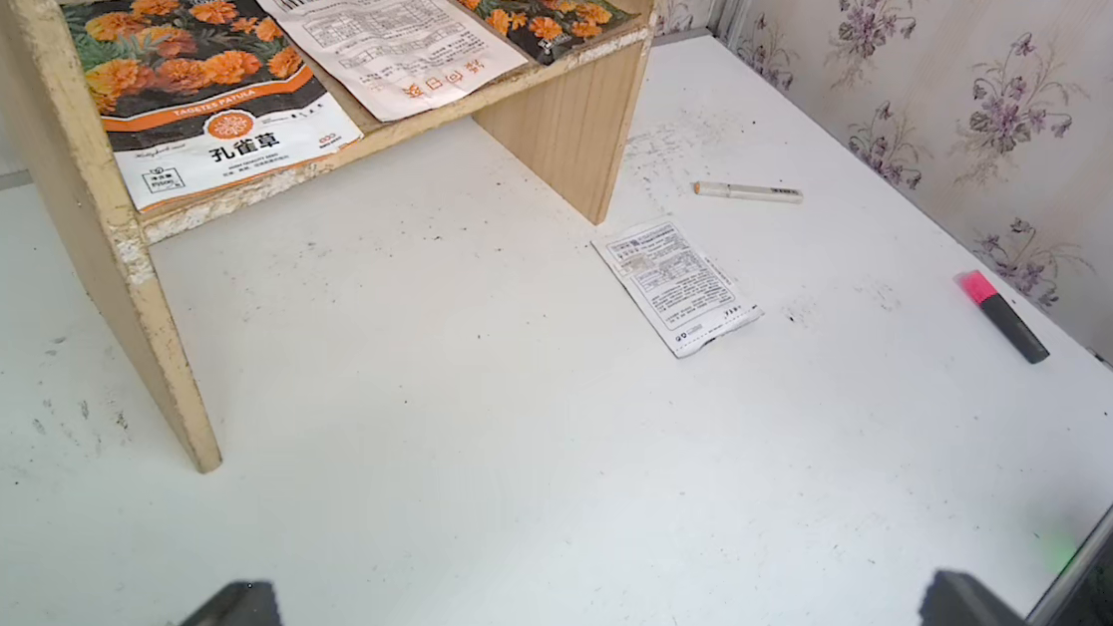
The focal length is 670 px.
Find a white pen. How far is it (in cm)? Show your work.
Pixel: (704, 189)
Endpoints: (693, 187), (802, 197)
Span in pixels = √((802 - 693)² + (197 - 187)²) = 109 px
Actual span ≈ 13.1 cm
Distance from the camera = focal length · actual span / span in pixels = 670 · 13.1 / 109 = 80.5 cm
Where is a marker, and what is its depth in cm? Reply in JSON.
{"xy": [976, 284], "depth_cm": 73.4}
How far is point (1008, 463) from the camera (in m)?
0.592
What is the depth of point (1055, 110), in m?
0.760
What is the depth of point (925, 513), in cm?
54.0
